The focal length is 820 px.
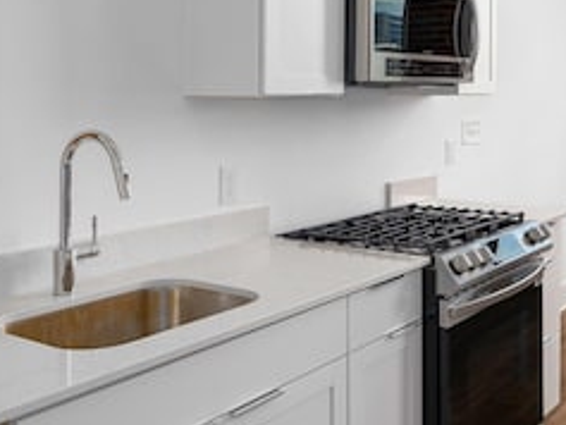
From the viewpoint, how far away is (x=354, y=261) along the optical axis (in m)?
2.38

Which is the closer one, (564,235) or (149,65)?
(149,65)

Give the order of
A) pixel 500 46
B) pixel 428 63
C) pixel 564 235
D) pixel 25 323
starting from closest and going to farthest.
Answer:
pixel 25 323 < pixel 428 63 < pixel 500 46 < pixel 564 235

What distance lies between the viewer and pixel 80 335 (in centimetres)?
215

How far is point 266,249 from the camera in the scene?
2.61m

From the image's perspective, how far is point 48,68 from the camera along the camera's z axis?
217 centimetres

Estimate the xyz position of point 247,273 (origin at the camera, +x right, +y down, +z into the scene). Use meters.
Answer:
(-0.09, 0.16, 2.30)

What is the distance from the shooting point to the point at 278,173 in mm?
2879

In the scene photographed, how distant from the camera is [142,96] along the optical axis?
7.86ft

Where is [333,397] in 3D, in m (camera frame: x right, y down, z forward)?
(0.13, 0.45, 2.11)

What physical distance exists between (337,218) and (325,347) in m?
1.15

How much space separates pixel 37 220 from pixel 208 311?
1.62ft

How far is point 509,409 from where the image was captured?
8.97ft

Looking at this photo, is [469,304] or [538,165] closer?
[469,304]

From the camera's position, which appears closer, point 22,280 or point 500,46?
point 22,280

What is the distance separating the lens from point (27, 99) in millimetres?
2139

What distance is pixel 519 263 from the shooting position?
8.94 ft

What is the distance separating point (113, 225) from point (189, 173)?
310 millimetres

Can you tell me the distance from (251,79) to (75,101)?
474 millimetres

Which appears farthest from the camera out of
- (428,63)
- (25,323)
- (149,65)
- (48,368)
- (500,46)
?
(500,46)

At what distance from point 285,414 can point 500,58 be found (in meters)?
2.83

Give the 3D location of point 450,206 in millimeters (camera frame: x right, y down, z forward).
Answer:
(717, -27, 3458)

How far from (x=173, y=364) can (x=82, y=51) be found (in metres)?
0.98
